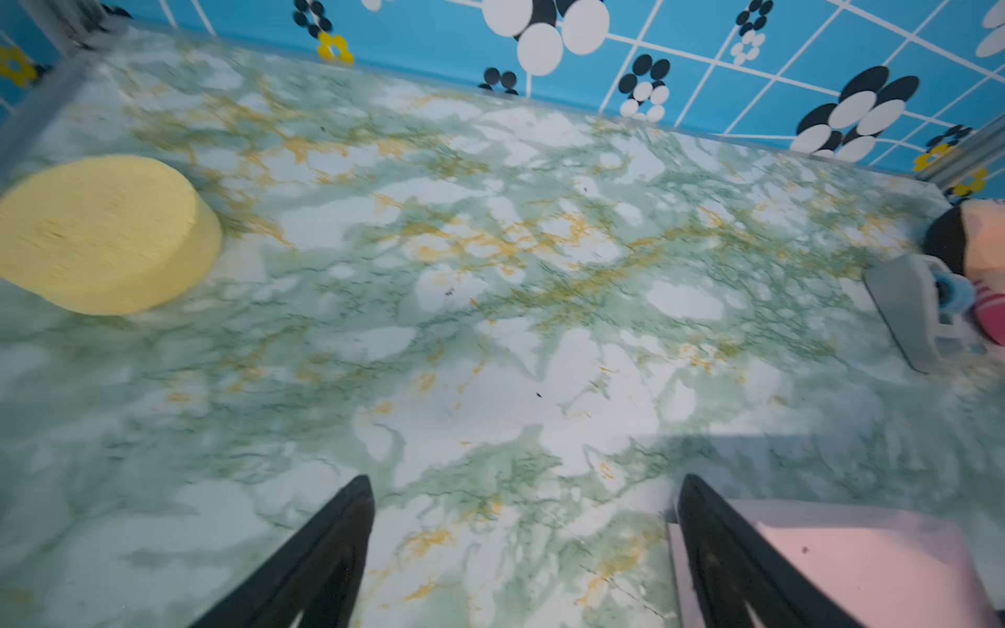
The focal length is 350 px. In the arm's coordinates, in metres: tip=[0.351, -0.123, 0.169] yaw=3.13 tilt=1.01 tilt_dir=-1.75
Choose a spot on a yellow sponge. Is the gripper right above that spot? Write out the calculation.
Yellow sponge: pixel (110, 227)
Going straight down, the gripper lands at: (456, 503)
Gap right in the picture ~ -0.232 m
Gap up in the picture ~ 0.142 m
Picture right, in the arm's axes = (cos(yaw), sin(yaw)) = (cos(3.13), sin(3.13)) = (-1.000, 0.012)
Picture up, in the arm's axes = (-sin(yaw), cos(yaw)) = (-0.012, -1.000)
Move = gap right * picture right + gap up * picture up = -0.232 * (-1.000, 0.012) + 0.142 * (-0.012, -1.000) = (0.230, -0.145) m
New position = tip + move = (0.351, -0.123) + (0.230, -0.145) = (0.581, -0.268) m
Distance to move = sqrt(0.230**2 + (-0.145)**2) = 0.272 m
Lined up (within 0.02 m)? 0.272 >= 0.02, so no
